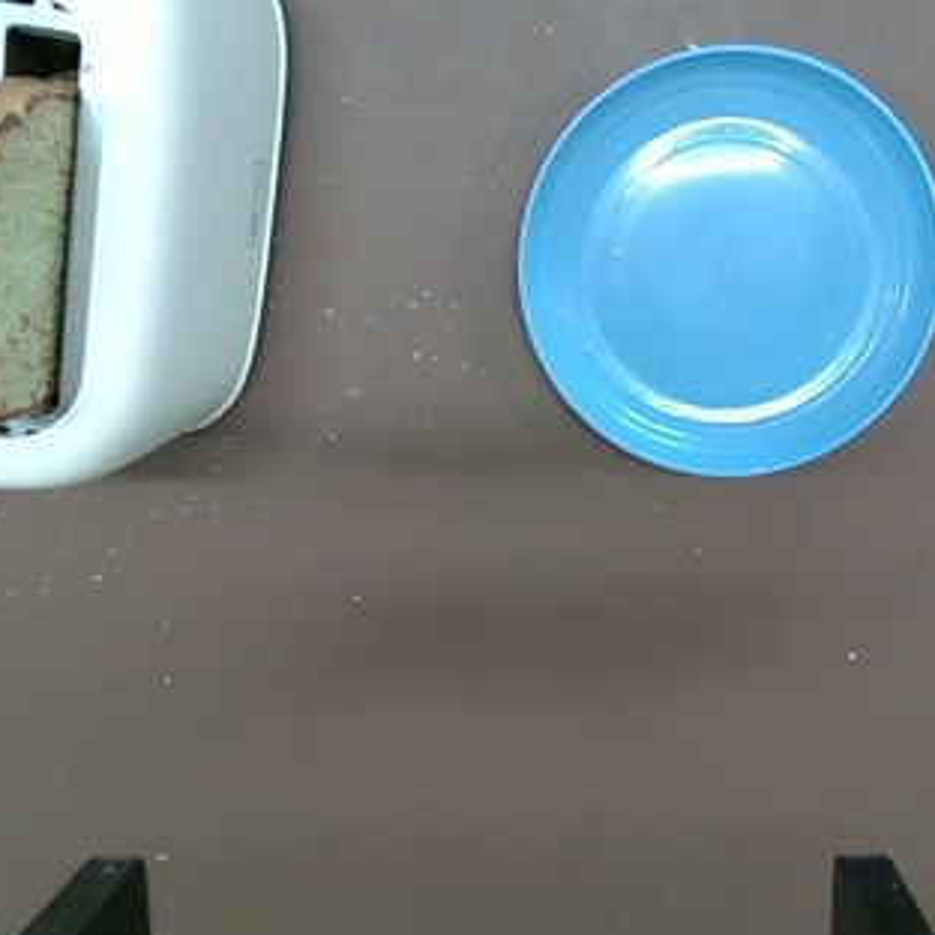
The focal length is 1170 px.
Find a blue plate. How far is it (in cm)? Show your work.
Location: (732, 256)
Opposite edges: (732, 46), (732, 474)
Apparent size = 474 - 46 = 428 px
True size ≈ 19.7 cm
Depth = focal length × true size / apparent size = 1170 × 19.7 / 428 = 53.9 cm
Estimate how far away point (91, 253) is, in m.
0.398
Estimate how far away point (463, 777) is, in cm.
61.3
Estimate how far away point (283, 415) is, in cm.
57.2
